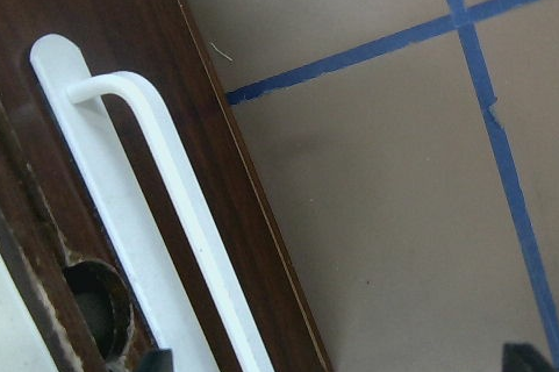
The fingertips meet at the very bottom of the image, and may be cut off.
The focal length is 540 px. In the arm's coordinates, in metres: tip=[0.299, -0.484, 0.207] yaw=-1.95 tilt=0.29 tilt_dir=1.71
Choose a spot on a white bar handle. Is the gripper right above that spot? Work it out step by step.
White bar handle: at (202, 231)
Going straight down, the gripper lands at: (391, 177)
Error right in the image ≈ -0.058 m
Error up in the image ≈ 0.021 m, ignoring height (the point only appears below the landing spot because of the viewpoint)
Image right, in the arm's axes = (cos(yaw), sin(yaw)) = (cos(-1.95), sin(-1.95)) = (-0.370, -0.929)
Image up, in the arm's axes = (-sin(yaw), cos(yaw)) = (0.929, -0.370)
Move = error right · image right + error up · image up = -0.058 · (-0.370, -0.929) + 0.021 · (0.929, -0.370) = (0.041, 0.046) m
Goal = tip + move = (0.299, -0.484) + (0.041, 0.046) = (0.340, -0.438) m
Distance to move = √(0.041² + 0.046²) = 0.062 m
Lined up (within 0.02 m)? 0.062 ≥ 0.02, so no
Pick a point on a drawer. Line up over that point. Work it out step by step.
Drawer: at (59, 8)
Going straight down, the gripper lands at: (391, 177)
Error right in the image ≈ -0.128 m
Error up in the image ≈ 0.107 m
Image right, in the arm's axes = (cos(yaw), sin(yaw)) = (cos(-1.95), sin(-1.95)) = (-0.370, -0.929)
Image up, in the arm's axes = (-sin(yaw), cos(yaw)) = (0.929, -0.370)
Move = error right · image right + error up · image up = -0.128 · (-0.370, -0.929) + 0.107 · (0.929, -0.370) = (0.147, 0.079) m
Goal = tip + move = (0.299, -0.484) + (0.147, 0.079) = (0.446, -0.405) m
Distance to move = √(0.147² + 0.079²) = 0.167 m
Lined up to begin with (within 0.02 m)? 0.167 ≥ 0.02, so no
